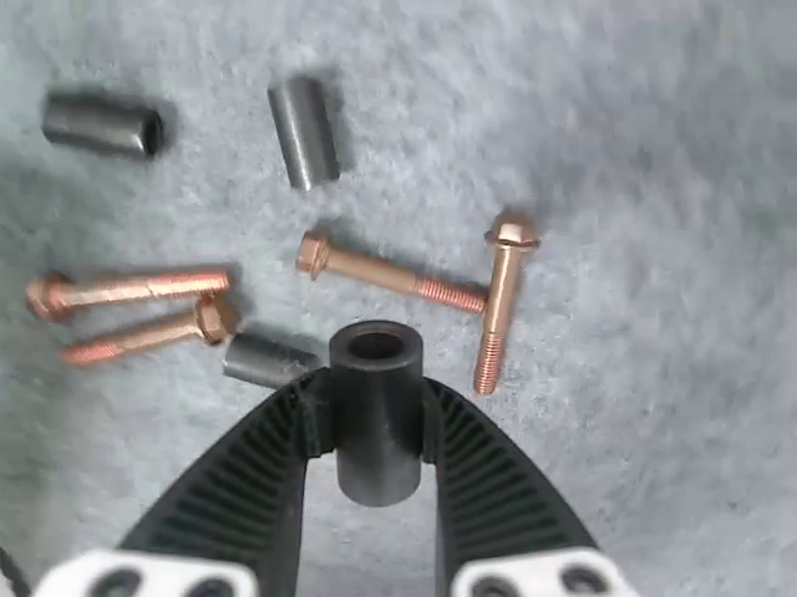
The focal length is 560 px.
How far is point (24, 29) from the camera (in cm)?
19.2
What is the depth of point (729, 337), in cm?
23.3
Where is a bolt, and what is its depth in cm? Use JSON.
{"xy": [316, 255], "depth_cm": 20.4}
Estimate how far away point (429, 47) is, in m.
0.20
